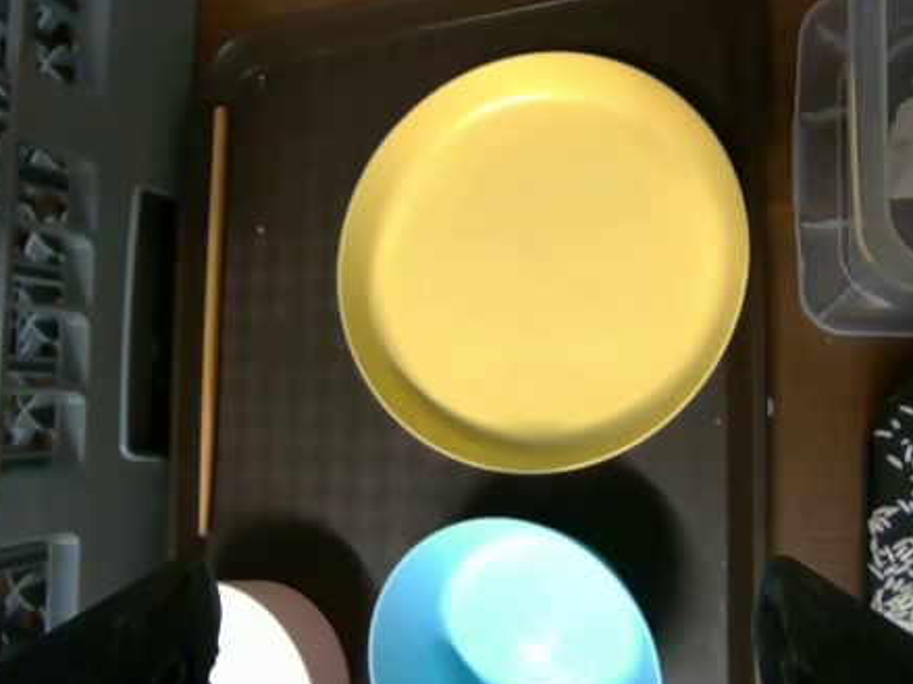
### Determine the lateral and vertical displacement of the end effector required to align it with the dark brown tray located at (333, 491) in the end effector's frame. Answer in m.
left 0.07, then down 0.13

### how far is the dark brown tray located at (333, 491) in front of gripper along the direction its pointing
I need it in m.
0.21

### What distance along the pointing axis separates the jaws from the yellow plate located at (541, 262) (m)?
0.23

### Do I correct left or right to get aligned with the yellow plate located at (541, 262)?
right

